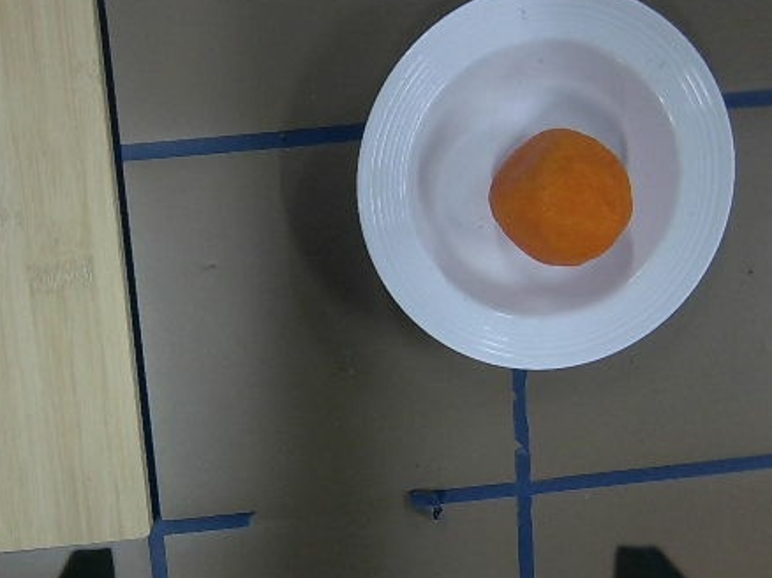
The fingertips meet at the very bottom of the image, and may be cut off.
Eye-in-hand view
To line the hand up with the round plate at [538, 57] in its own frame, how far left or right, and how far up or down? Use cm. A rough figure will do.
Right by 13 centimetres, up by 15 centimetres.
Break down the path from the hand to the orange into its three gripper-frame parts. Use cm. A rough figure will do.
Right by 13 centimetres, up by 7 centimetres, forward by 28 centimetres.
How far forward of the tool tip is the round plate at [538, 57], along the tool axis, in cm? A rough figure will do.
33 centimetres.
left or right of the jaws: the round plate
Right.
